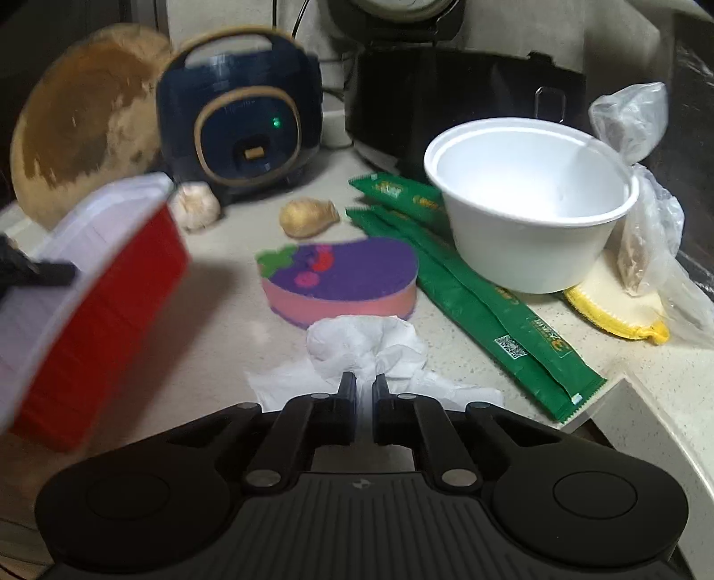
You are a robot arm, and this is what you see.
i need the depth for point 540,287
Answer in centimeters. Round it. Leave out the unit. 20
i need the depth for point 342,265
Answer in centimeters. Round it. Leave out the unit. 22
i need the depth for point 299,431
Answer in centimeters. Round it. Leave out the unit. 7
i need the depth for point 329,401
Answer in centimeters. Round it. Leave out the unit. 9
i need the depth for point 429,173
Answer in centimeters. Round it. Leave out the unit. 19
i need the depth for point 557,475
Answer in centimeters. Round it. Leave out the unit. 5
